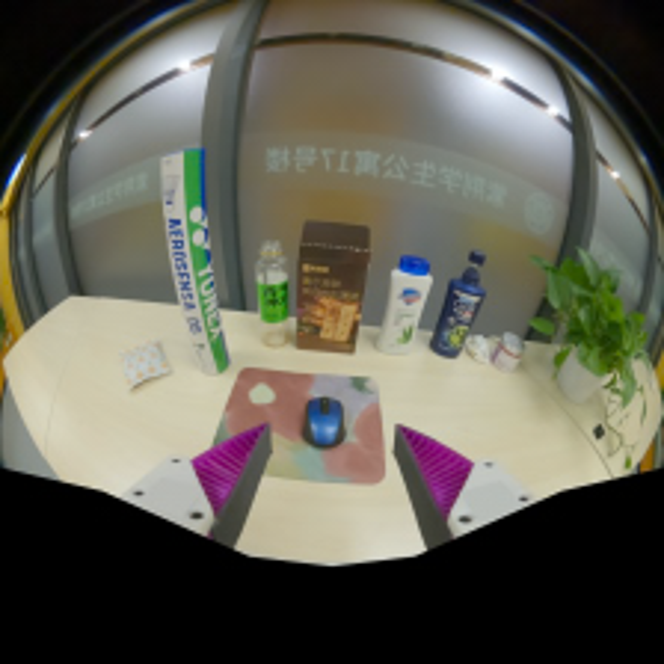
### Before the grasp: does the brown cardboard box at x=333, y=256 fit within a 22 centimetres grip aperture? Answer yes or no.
yes

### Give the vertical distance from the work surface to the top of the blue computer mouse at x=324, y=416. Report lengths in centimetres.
3.8

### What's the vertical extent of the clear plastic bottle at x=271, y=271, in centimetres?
19.8

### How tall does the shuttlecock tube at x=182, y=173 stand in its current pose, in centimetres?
37.5

